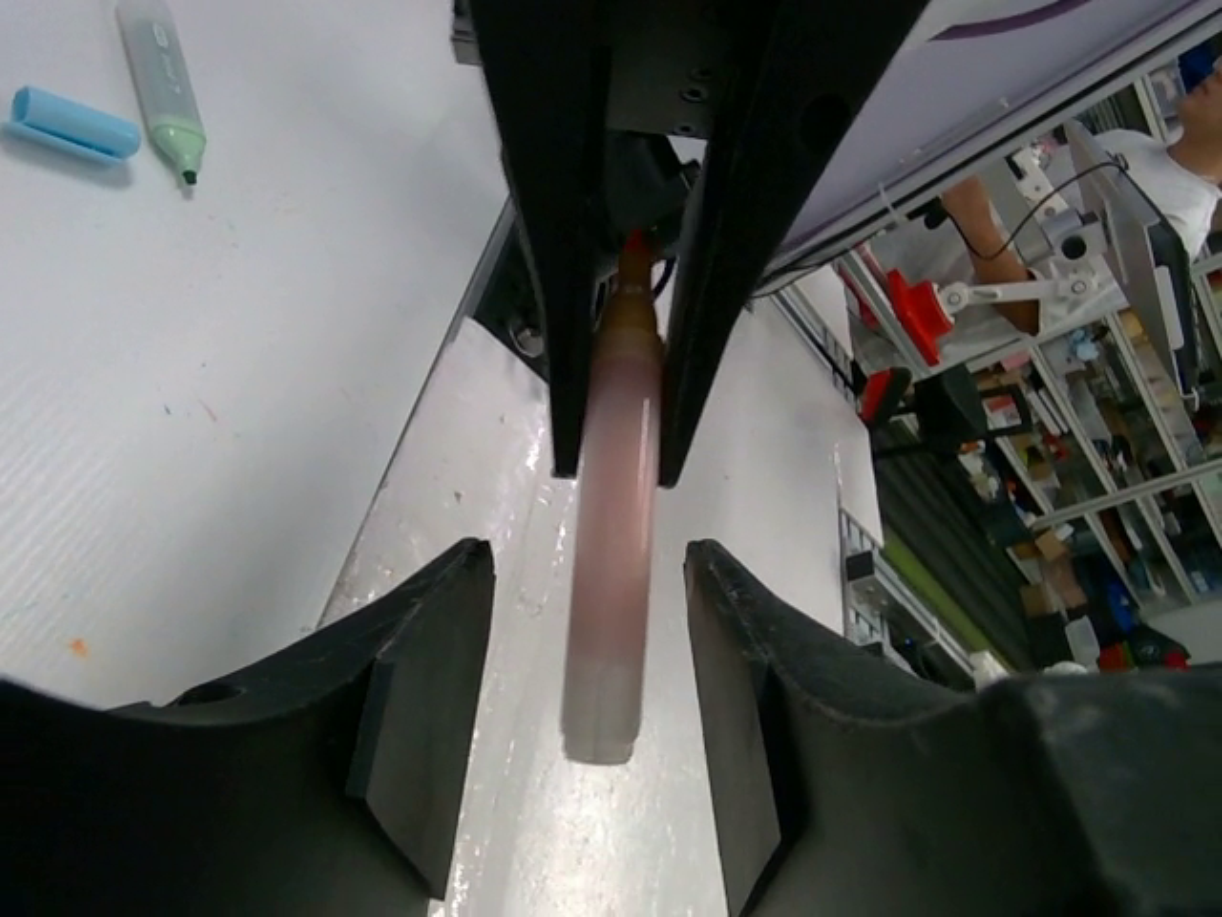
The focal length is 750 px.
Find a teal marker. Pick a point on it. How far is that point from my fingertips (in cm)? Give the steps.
Where the fingertips would meet: pixel (586, 551), depth ≈ 14.9 cm
Teal marker: pixel (163, 94), depth ≈ 33.6 cm
Forward = object depth − fingertip depth = 33.6 − 14.9 = 18.7 cm
Right of the fingertips ≈ -20.0 cm
Down from the fingertips ≈ -18.6 cm
Straight-line distance = √(forward² + right² + down²) = √(18.7² + (-20.0)² + (-18.6)²) = 33.1 cm
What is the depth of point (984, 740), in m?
0.037
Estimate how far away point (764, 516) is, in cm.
68.9
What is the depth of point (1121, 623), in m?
4.511
